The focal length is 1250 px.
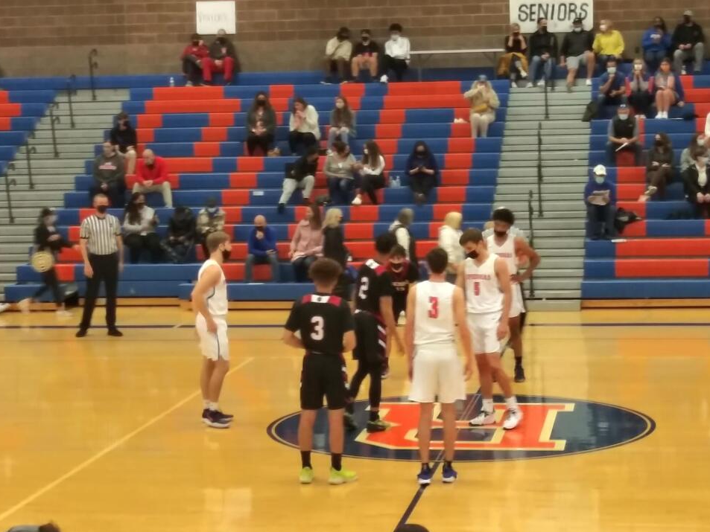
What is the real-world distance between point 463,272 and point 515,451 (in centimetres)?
165

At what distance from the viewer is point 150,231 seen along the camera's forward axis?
21674 millimetres

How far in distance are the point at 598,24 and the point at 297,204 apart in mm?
8135

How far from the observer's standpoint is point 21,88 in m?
27.7

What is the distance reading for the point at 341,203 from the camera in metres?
22.3

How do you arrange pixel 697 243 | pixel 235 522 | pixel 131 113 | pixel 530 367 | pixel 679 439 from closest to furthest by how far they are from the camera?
pixel 235 522
pixel 679 439
pixel 530 367
pixel 697 243
pixel 131 113

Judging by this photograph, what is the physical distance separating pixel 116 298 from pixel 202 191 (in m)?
4.31

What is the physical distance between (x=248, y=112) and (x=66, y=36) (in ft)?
20.7

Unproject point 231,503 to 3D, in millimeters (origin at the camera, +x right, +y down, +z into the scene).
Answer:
(-907, 1744, 9144)

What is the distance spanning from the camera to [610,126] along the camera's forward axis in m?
22.6

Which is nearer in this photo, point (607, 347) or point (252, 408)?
point (252, 408)

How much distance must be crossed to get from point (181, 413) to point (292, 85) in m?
14.5

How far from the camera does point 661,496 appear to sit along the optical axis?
29.5 ft

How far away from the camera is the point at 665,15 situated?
85.2 feet

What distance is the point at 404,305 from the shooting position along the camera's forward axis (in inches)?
505

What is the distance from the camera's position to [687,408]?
11.9 meters

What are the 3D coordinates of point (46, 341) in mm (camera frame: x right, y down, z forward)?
(-4244, 1046, 17175)

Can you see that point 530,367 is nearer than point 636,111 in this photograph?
Yes

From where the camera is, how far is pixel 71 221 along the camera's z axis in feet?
76.0

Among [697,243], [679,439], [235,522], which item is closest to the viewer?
[235,522]

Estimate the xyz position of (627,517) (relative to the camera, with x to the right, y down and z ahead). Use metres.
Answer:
(1.87, 1.72, 8.50)

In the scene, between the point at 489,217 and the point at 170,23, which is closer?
the point at 489,217

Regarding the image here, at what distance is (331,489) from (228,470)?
3.50 ft
